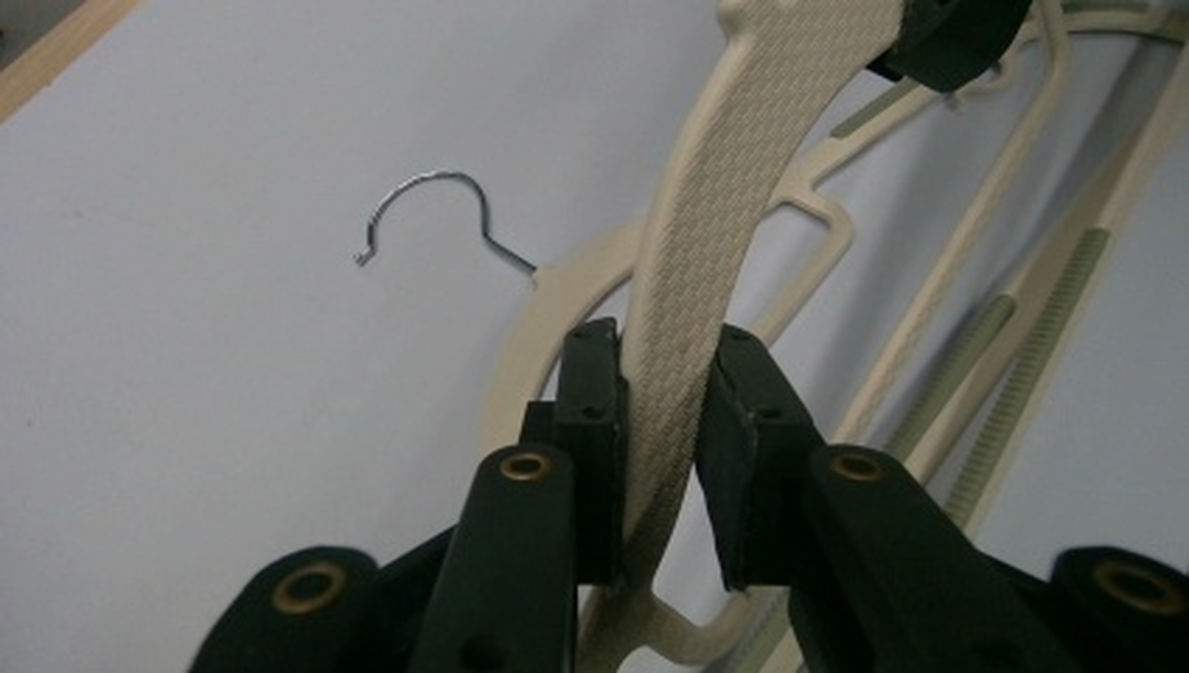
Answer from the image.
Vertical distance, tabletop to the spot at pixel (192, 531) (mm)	0
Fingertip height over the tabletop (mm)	68
